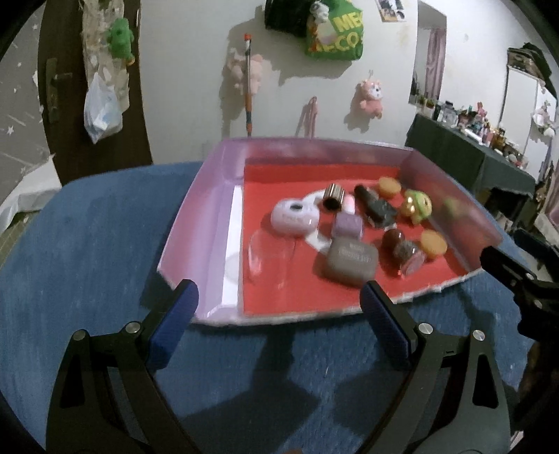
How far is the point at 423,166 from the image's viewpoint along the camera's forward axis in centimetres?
27.6

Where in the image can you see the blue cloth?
(87, 244)

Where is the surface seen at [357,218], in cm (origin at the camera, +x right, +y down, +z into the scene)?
(8.7, -0.5, 22.5)

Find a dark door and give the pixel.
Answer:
(70, 87)

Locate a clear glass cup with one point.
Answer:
(267, 250)

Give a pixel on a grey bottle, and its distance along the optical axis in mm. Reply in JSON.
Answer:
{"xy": [353, 260], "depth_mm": 179}

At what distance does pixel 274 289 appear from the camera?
176 mm

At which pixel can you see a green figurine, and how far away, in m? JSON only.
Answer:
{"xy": [416, 206], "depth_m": 0.234}

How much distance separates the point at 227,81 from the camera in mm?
1021

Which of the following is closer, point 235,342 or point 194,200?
point 235,342

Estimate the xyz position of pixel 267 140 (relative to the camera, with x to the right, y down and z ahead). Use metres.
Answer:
(-0.014, -0.112, 0.281)

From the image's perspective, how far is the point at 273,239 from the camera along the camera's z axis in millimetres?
226

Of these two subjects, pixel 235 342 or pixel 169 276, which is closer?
pixel 169 276

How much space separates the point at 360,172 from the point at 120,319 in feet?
1.169

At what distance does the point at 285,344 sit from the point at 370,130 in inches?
57.76

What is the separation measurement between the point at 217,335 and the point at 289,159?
242 millimetres

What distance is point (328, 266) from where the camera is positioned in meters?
0.180

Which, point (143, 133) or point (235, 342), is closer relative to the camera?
point (235, 342)

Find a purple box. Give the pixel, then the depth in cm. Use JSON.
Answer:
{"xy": [206, 213], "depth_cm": 21.3}

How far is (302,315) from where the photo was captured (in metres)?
0.119

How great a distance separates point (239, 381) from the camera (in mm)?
117

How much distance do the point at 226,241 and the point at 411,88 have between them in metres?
1.580

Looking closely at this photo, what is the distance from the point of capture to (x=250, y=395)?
11.0 cm
